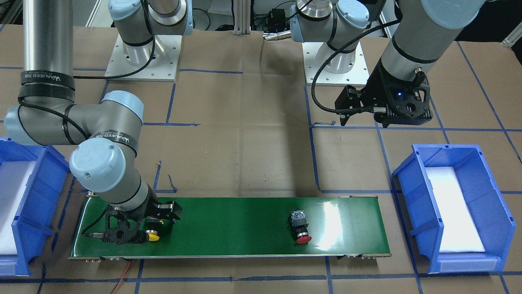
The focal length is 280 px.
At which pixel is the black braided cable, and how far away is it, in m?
(329, 56), 1.064 m
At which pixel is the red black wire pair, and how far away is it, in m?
(130, 261), 0.733 m
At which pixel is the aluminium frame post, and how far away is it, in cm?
(242, 8), 109.0 cm
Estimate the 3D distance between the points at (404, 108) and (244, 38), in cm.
88.5
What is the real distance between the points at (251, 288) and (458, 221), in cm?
60.6
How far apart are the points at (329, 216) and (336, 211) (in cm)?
2.4
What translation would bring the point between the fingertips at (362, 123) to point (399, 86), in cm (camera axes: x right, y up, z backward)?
0.2, 4.4, 15.8
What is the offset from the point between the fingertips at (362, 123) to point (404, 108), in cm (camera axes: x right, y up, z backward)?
-0.1, 0.5, 18.2
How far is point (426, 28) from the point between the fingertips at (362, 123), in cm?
26.6
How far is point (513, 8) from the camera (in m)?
1.811
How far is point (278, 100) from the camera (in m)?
1.036
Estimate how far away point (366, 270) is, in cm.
76.5
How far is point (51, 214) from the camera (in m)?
0.776
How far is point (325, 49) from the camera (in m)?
1.065
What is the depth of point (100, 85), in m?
1.038
